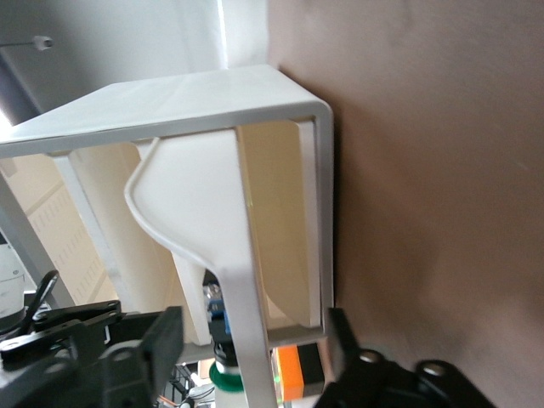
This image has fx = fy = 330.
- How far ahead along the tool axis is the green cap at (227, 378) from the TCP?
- That'd be 0.046 metres.
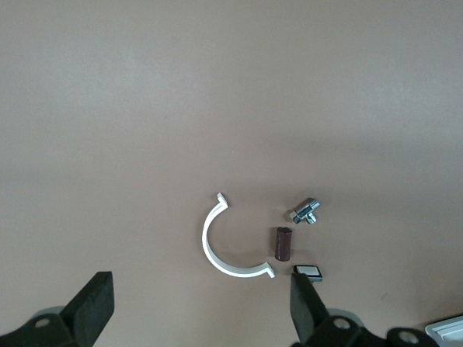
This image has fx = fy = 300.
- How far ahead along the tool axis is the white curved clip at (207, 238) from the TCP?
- That'd be 0.433 metres.
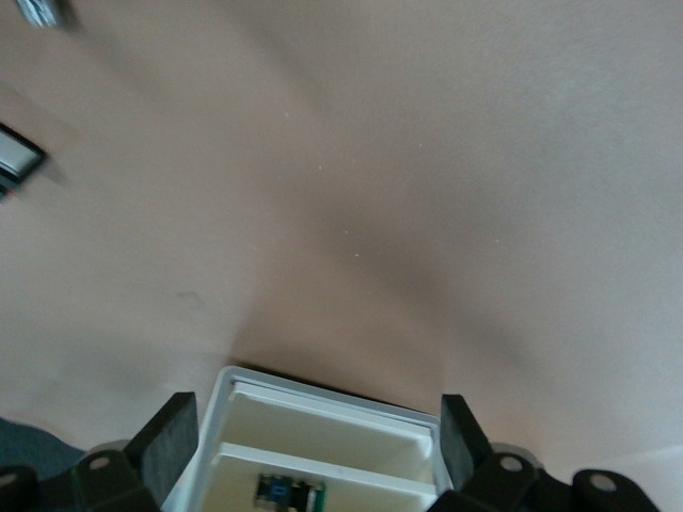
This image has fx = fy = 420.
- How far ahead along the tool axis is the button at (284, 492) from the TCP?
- That'd be 0.259 metres.
